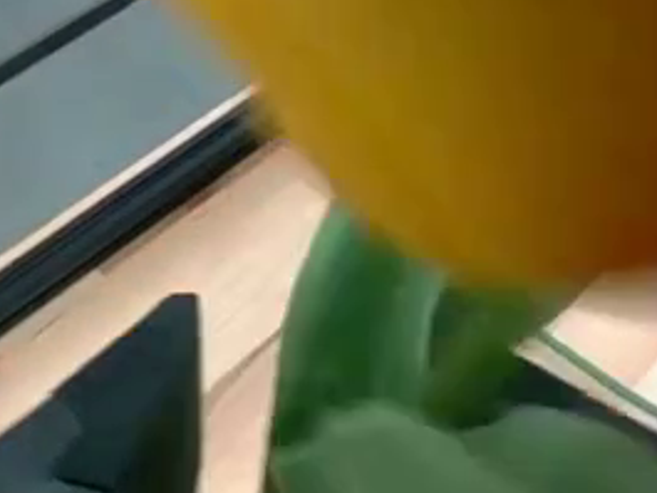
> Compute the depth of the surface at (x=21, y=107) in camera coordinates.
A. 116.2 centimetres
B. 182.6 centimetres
B. 182.6 centimetres
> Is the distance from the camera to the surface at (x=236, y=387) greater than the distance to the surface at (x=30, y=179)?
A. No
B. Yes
A. No
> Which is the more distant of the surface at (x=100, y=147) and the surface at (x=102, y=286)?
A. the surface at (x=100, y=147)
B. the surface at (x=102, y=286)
A. the surface at (x=100, y=147)
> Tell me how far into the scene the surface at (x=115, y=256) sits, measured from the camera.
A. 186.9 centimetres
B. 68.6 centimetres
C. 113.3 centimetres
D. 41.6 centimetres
D. 41.6 centimetres
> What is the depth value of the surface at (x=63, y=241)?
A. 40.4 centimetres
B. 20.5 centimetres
A. 40.4 centimetres
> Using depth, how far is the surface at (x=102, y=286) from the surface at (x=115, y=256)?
1.9 centimetres
